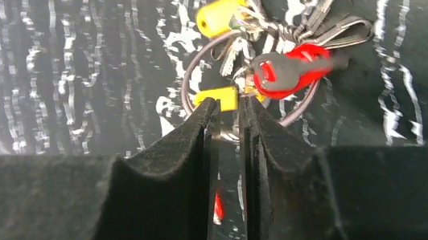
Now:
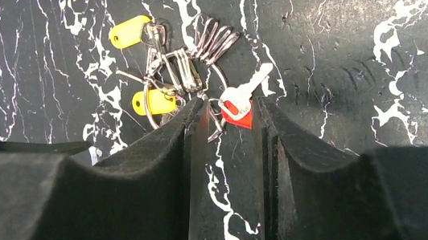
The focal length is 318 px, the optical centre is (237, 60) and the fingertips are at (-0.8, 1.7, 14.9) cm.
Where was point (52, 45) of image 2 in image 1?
[136, 1]
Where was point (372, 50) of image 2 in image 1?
out of view
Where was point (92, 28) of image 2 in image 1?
out of view
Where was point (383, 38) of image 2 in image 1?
out of view
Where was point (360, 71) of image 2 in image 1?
out of view
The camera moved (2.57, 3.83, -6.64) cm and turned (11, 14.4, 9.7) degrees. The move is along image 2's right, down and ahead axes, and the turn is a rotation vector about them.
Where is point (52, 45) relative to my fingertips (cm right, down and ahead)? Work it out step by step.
In image 1: (136, 1)
Lens distortion: small
With the camera's turn undone = (136, 1) rotated by (-11, -14.4, -9.7) degrees = (36, 86)
Disparity in y = 86 - 45 = 41 px
Pixels from centre = 86 - 60 = 26 px
Depth = (focal length * move down - pixels from centre * move ahead) / disparity = (318 * 3.83 - 26 * (-6.64)) / 41 = (1217.94 - (-172.64)) / 41 = 1390.58 / 41 = 33.9 cm
Right of the camera ≈ -19.9 cm
Down from the camera ≈ -1.7 cm
From the fingertips = (right, down, depth) - fingertips = (-19.9, -1.7, 33.9) - (-0.8, 1.7, 14.9) = (-19.1, -3.4, 19.0) cm
Between the fingers? no
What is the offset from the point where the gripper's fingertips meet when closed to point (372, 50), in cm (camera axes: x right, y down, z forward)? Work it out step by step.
In image 1: out of view, so can't triangulate
Estimated depth ≈ 21.7 cm
Right of the camera = (x - centre x) * depth / focal length = (372 - 237) * 21.7 / 318 = 9.2 cm
Down from the camera = (y - centre y) * depth / focal length = (50 - 60) * 21.7 / 318 = -0.7 cm
From the fingertips = (right, down, depth) - fingertips = (9.2, -0.7, 21.7) - (-0.8, 1.7, 14.9) = (10.0, -2.4, 6.8) cm
Between the fingers? no
